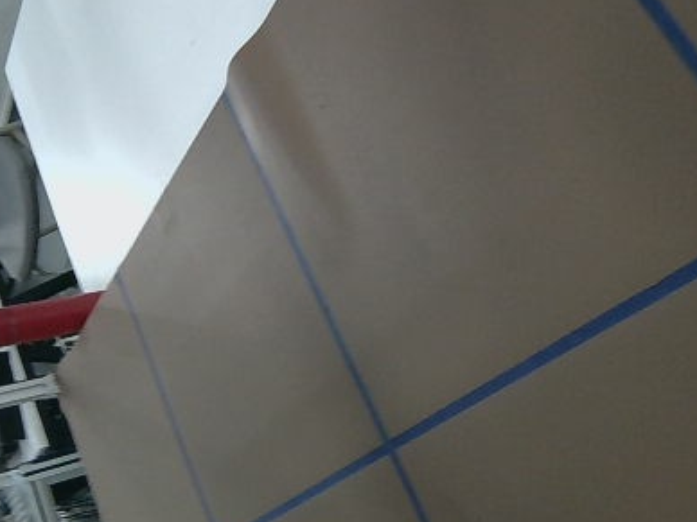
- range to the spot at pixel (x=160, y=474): 1142 millimetres
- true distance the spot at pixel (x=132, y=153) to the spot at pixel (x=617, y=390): 924 millimetres
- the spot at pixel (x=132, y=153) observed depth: 1283 millimetres
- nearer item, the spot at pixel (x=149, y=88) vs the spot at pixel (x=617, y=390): the spot at pixel (x=617, y=390)
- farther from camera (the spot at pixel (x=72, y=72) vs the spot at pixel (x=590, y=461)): the spot at pixel (x=72, y=72)
